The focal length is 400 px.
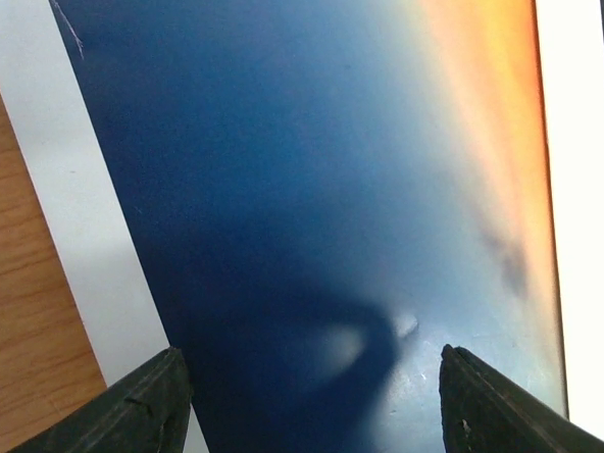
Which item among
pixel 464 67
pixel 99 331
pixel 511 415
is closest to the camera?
pixel 511 415

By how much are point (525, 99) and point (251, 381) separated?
116 mm

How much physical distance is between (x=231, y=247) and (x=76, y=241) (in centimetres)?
3.7

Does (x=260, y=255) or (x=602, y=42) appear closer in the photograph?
(x=260, y=255)

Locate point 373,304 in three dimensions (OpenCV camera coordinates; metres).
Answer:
(0.020, 0.021, 0.109)

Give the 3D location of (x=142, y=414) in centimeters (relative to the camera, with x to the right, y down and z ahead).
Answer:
(-2.9, 3.4, 7.2)

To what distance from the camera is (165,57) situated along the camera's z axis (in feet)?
0.335

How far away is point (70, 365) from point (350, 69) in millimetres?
105

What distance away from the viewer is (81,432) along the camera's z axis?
58 mm

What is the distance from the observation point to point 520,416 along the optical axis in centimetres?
6.0

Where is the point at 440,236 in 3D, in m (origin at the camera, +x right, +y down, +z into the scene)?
(0.040, 0.003, 0.115)

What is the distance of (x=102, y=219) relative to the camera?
97mm

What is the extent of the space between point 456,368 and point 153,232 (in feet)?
0.251

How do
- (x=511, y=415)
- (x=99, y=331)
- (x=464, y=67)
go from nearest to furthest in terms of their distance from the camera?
1. (x=511, y=415)
2. (x=99, y=331)
3. (x=464, y=67)

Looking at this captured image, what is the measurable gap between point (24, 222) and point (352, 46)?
0.096 meters

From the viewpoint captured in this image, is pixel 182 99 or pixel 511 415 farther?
pixel 182 99

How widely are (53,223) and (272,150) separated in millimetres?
56

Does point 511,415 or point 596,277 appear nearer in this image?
point 511,415

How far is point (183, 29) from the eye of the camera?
10.4 cm

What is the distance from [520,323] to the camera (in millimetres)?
117

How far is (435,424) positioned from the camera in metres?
0.110

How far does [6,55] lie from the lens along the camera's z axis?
95 millimetres

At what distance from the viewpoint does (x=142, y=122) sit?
3.93 inches
